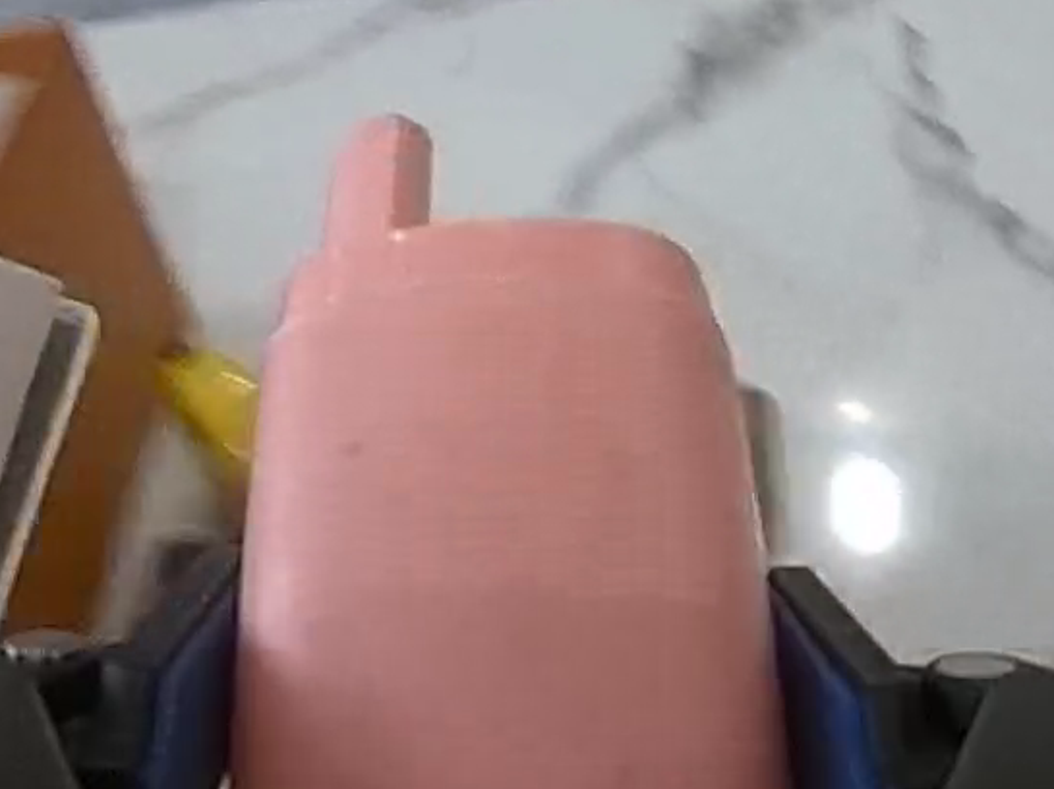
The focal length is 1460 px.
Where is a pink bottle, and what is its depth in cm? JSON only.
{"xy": [499, 625], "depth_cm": 11.1}
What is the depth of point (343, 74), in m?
0.579
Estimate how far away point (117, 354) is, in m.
0.420
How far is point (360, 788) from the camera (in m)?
0.105
